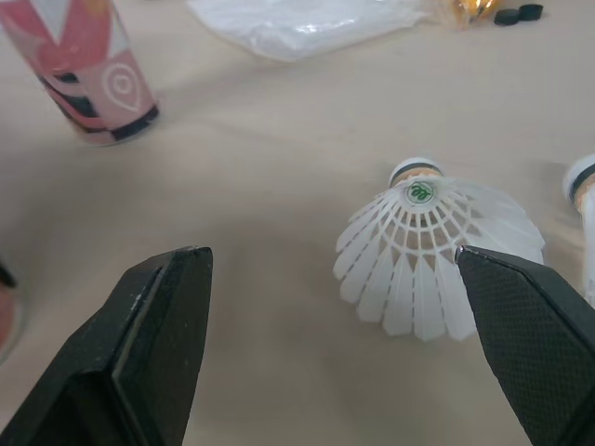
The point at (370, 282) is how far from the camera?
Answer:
It's 0.141 m away.
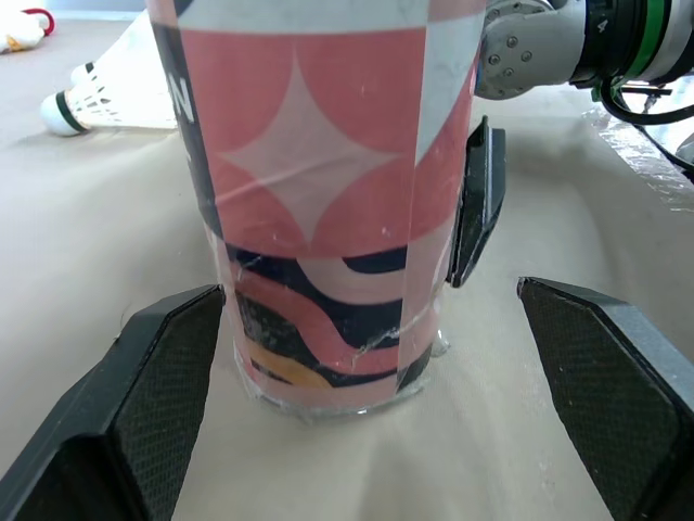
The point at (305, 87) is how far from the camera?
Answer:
It's 0.064 m away.
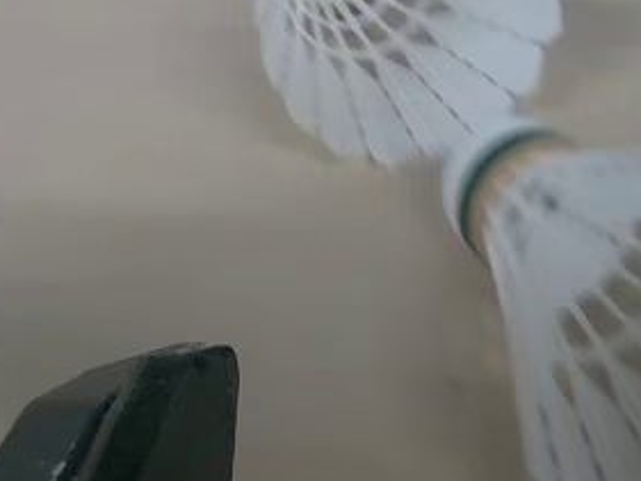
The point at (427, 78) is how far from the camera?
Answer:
It's 0.196 m away.
